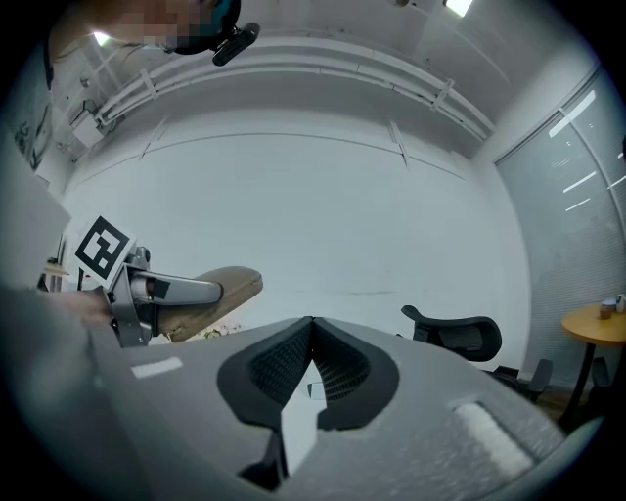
### For this image, determine the depth of the spot at pixel x=274, y=121.
Options: 20.2 inches | 5.6 inches | 10.6 inches | 38.3 inches
38.3 inches

### which is deeper the spot at pixel x=415, y=270 or the spot at pixel x=296, y=141
Options: the spot at pixel x=296, y=141 | the spot at pixel x=415, y=270
the spot at pixel x=296, y=141

### how far is the spot at pixel x=415, y=270 from the spot at pixel x=296, y=141 in real life
Options: 44.5 inches | 21.0 inches
44.5 inches

### distance from camera to the spot at pixel x=370, y=175?
Options: 6.1 inches | 34.7 inches | 19.5 inches | 10.9 inches
34.7 inches

### How far is the spot at pixel x=210, y=198 from where the picture was taken?
Options: 14.8 inches | 29.6 inches
29.6 inches

### Which is the more faraway one, the spot at pixel x=317, y=182 or the spot at pixel x=243, y=247?
Options: the spot at pixel x=317, y=182 | the spot at pixel x=243, y=247
the spot at pixel x=317, y=182

### what's the real distance the spot at pixel x=210, y=198 to the spot at pixel x=317, y=182
Options: 17.3 inches | 37.1 inches | 25.3 inches | 54.5 inches
25.3 inches

### Distance, the spot at pixel x=243, y=247 to the spot at pixel x=274, y=121?
Options: 21.2 inches | 41.8 inches
41.8 inches

